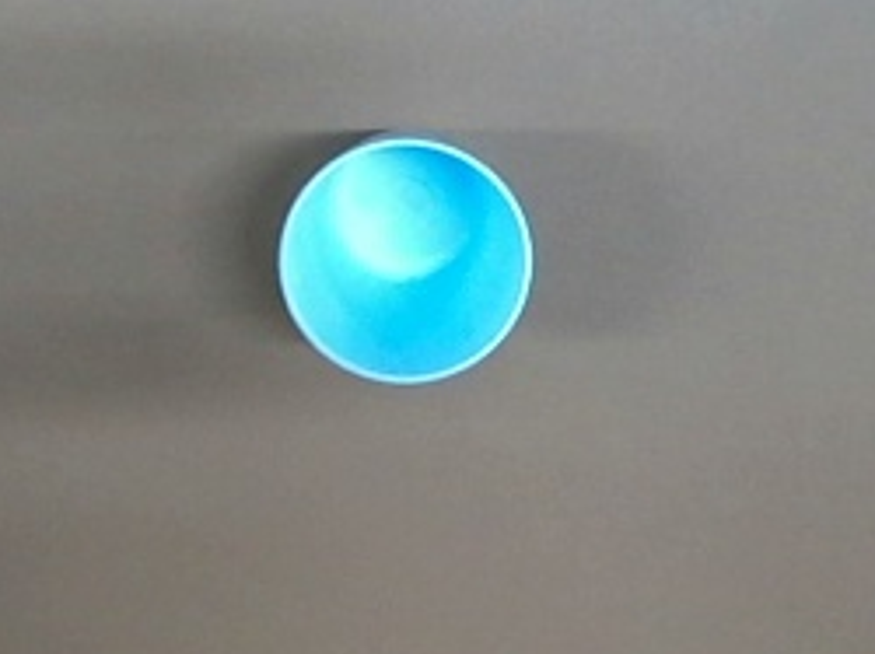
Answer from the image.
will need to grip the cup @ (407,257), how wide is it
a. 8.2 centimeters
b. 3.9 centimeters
a
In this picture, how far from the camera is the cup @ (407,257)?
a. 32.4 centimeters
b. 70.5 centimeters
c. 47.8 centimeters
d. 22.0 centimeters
c
